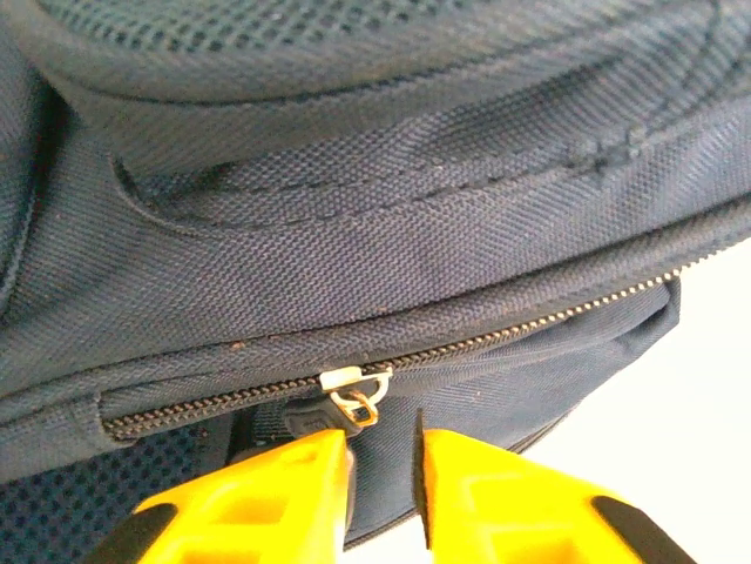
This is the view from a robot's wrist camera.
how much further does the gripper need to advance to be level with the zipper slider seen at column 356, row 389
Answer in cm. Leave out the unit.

0.6

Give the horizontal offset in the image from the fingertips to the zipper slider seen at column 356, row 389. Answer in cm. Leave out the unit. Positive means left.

0.6

